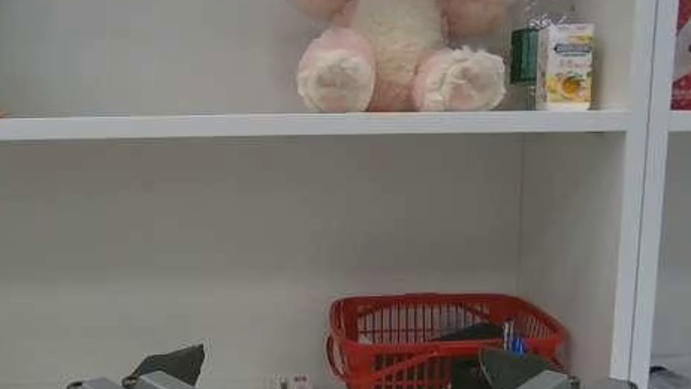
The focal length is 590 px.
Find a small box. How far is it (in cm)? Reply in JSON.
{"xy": [566, 45], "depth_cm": 54.3}
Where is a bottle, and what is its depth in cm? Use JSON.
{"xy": [546, 5], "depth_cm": 59.6}
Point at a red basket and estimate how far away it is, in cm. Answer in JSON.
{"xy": [389, 356], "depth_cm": 61.2}
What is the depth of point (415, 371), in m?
0.608
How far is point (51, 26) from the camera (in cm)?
71.5
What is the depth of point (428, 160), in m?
0.758
